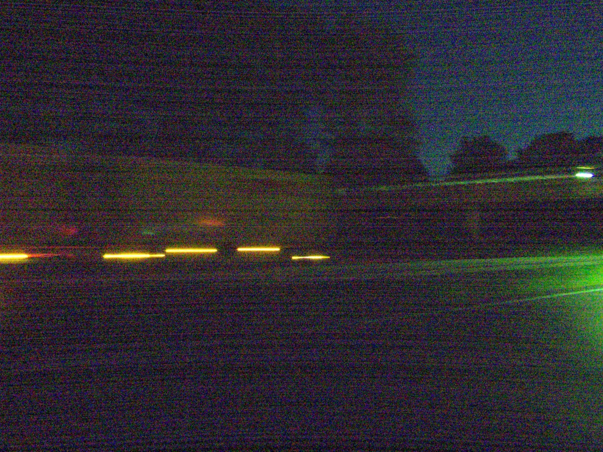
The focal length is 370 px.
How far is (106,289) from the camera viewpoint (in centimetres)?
504

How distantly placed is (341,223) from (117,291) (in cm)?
1202

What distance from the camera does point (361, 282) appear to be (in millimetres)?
7689

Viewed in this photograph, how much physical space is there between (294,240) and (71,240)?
7.68 meters

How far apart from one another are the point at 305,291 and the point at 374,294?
4.64ft

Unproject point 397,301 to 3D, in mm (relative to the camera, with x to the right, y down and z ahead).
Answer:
(1805, 1368, 6958)

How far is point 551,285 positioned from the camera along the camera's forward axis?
933cm

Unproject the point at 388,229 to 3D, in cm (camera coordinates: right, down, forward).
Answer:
(1194, 46, 5067)

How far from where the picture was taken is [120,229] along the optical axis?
12.2 m

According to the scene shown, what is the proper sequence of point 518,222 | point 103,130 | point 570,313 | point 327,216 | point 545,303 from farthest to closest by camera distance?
point 518,222 > point 103,130 > point 327,216 > point 545,303 > point 570,313

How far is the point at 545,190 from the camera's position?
1316 inches

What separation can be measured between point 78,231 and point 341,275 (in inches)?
353

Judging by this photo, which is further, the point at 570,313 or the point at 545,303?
the point at 545,303

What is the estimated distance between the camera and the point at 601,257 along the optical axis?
1164cm

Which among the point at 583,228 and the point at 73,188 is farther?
the point at 583,228

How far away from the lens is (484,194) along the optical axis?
34.8m

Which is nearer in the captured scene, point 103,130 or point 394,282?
point 394,282

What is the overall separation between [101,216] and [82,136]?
26.7ft

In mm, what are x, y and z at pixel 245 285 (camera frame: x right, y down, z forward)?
(-909, 932, 6028)

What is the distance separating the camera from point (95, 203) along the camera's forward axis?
11.8 meters

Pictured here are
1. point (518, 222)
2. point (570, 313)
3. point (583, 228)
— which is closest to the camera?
point (570, 313)

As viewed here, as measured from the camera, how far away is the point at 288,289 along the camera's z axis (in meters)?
6.74

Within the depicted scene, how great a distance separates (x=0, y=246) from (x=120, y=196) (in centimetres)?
345
